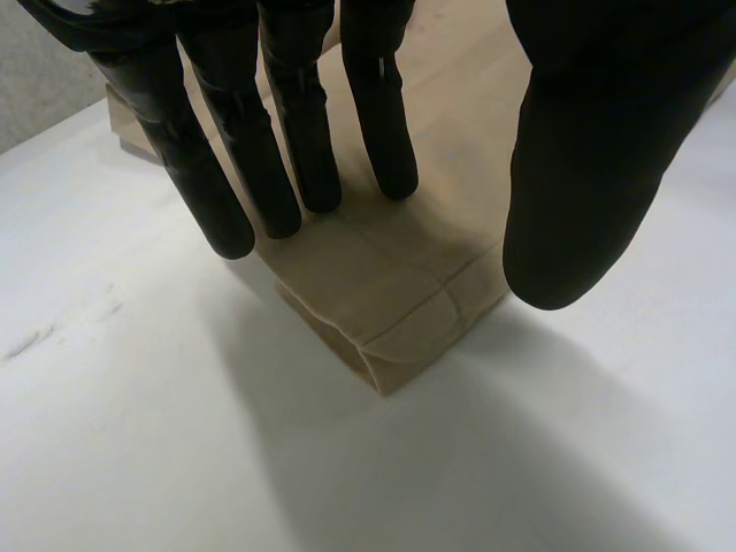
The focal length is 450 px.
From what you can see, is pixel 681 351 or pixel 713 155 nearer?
pixel 681 351

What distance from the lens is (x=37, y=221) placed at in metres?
0.353

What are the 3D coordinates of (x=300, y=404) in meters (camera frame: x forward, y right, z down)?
(0.147, -0.022, 0.041)

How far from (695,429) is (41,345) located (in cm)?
26.4

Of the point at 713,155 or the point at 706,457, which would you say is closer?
the point at 706,457

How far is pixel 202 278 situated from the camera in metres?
0.212

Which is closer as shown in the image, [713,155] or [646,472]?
[646,472]

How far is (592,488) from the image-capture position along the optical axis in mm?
115

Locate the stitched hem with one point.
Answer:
(391, 334)

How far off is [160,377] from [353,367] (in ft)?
0.263

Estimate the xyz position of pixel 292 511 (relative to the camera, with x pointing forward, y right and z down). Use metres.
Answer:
(0.126, -0.021, 0.065)

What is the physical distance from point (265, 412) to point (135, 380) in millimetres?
65

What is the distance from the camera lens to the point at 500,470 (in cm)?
12.2

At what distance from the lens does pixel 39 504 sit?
0.478ft

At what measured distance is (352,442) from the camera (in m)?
0.135

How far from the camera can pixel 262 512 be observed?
0.418 feet

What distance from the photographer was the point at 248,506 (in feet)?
0.425

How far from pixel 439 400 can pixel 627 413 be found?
52mm
